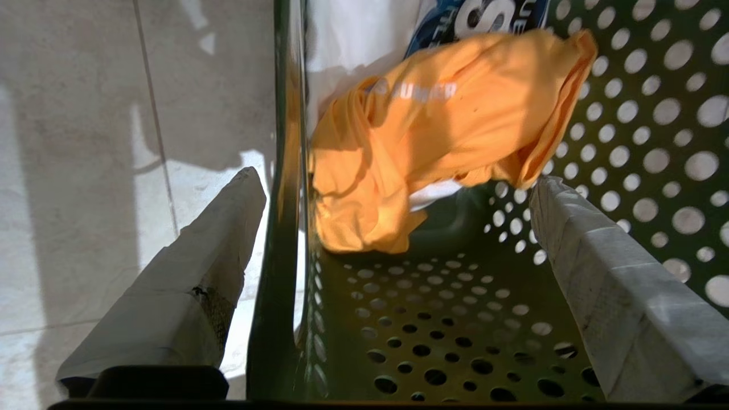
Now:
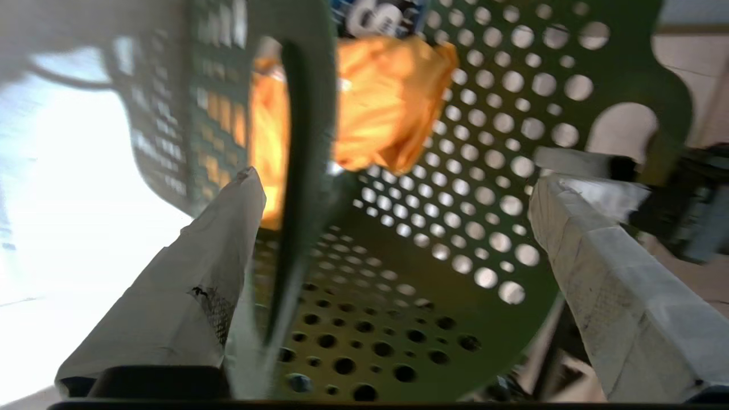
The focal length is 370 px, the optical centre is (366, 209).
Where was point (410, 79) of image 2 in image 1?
[533, 74]
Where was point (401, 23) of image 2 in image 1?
[517, 15]
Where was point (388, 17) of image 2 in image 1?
[501, 12]
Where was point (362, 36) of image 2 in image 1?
[469, 36]
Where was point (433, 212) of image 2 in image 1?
hidden
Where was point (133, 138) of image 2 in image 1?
[268, 166]
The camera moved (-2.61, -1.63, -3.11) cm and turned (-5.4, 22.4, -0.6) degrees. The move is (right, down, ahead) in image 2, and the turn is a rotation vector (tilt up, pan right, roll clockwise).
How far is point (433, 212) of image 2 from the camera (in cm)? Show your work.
Match in image 1: hidden, so can't triangulate
Estimated depth ≈ 37.0 cm
